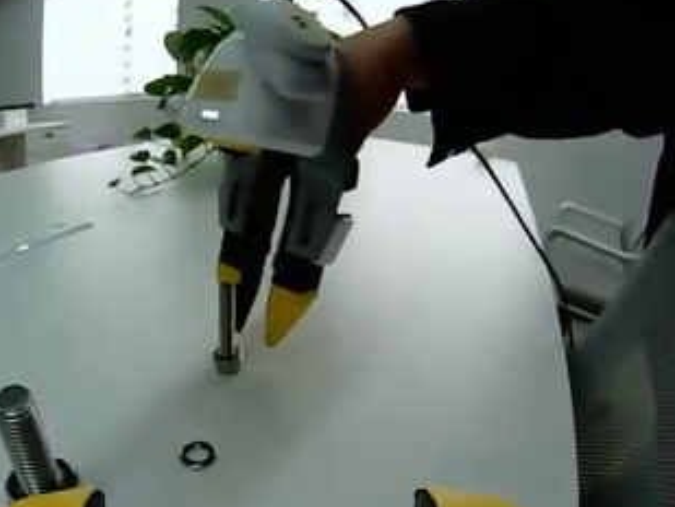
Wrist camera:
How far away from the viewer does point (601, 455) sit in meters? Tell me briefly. I'd estimate 0.241 meters.
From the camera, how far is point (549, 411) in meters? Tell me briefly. Somewhere near 0.285 meters.
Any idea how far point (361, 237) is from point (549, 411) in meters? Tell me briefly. It's about 0.367 meters.
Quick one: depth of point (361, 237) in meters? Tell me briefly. That's 0.608 meters.
